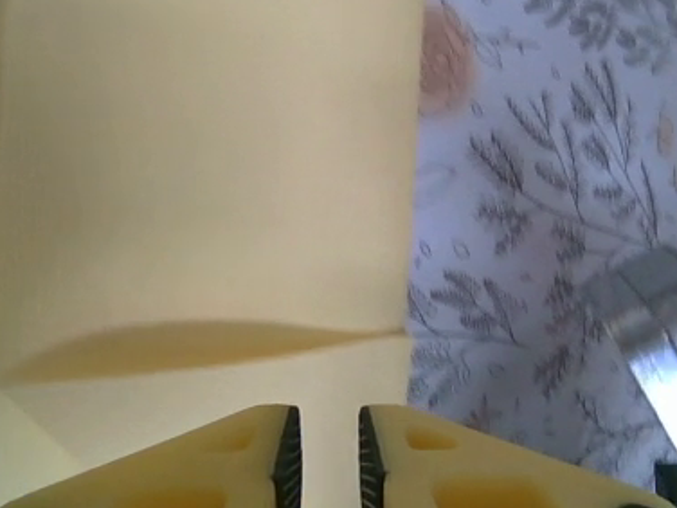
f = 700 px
- find the forward offset of the paper at [204, 105] from the fingertips along the gripper's pointing direction
Measure in cm.
- That'd be 6 cm.
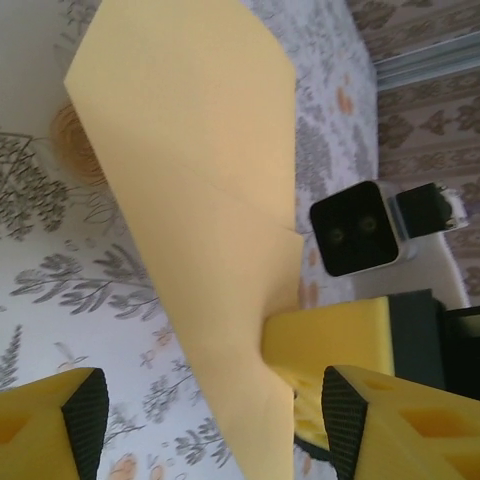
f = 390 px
- find the forward offset of the paper at [204, 200] from the fingertips along the gripper's pointing direction
Measure in cm.
- That'd be 4 cm.
